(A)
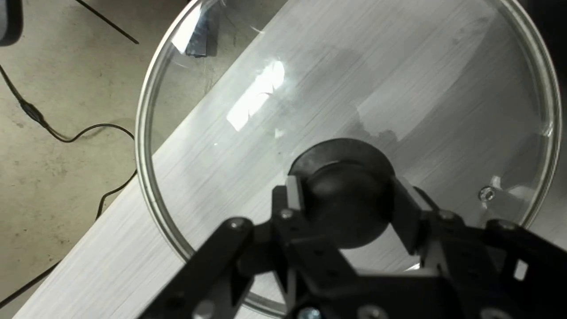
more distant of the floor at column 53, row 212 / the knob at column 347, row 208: The floor
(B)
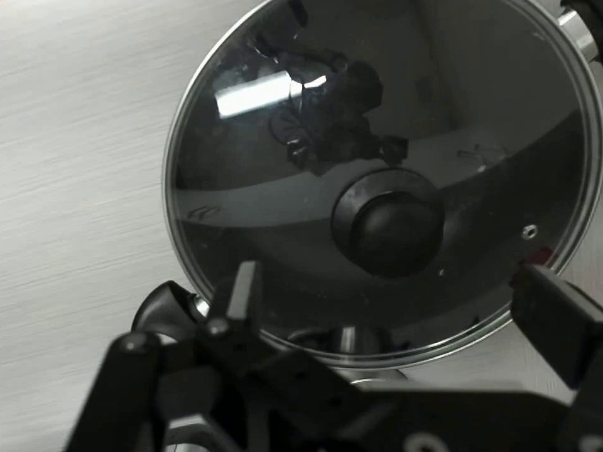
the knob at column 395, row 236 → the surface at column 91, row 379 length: 0.375 m
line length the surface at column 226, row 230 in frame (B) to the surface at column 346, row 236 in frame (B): 0.082 m
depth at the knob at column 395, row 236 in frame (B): 0.225 m
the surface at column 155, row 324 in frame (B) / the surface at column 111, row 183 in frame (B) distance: 0.134 m
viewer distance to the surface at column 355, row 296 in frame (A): 0.078 m
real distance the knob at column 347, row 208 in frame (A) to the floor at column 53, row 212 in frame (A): 1.527 m
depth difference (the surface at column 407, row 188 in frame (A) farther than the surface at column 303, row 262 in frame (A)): 0.058 m
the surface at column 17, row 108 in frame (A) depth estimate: 1.210 m
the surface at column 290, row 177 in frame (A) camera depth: 0.163 m
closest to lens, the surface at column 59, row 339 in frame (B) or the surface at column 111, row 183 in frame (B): The surface at column 111, row 183 in frame (B)
